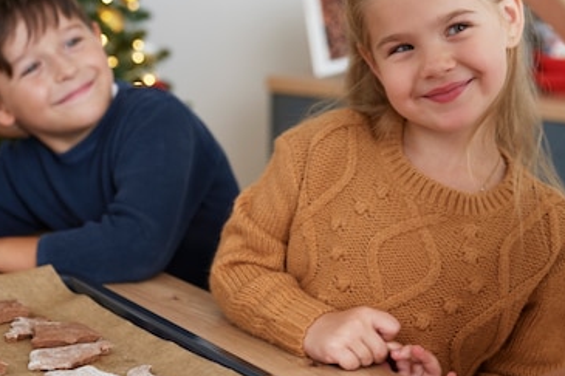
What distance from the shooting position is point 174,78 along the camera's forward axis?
4172mm

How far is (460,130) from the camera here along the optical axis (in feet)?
4.67

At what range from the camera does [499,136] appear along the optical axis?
1443 mm

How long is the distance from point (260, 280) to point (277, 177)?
7.4 inches

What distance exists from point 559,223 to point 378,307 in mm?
250

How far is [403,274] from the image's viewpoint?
139 cm

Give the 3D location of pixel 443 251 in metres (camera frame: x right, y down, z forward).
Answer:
(0.20, 0.08, 1.38)

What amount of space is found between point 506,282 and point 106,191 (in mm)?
689

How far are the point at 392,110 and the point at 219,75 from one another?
106 inches

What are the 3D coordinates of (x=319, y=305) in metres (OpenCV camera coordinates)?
(0.04, 0.14, 1.27)

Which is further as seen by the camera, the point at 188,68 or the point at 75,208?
the point at 188,68

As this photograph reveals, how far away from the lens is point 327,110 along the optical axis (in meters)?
1.56

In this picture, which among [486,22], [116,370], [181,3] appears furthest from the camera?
[181,3]

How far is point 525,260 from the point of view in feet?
4.47

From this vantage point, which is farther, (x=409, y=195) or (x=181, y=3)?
(x=181, y=3)

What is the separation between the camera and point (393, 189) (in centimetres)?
142

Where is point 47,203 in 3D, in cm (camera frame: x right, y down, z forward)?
(-38, 3, 181)

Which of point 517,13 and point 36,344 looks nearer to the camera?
point 36,344

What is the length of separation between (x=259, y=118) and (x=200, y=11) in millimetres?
448

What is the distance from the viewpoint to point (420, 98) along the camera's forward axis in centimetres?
136

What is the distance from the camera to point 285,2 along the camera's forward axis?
403 centimetres

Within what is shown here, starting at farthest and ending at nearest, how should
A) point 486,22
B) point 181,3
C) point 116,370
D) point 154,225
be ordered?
point 181,3, point 154,225, point 486,22, point 116,370

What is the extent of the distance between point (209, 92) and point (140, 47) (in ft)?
2.30
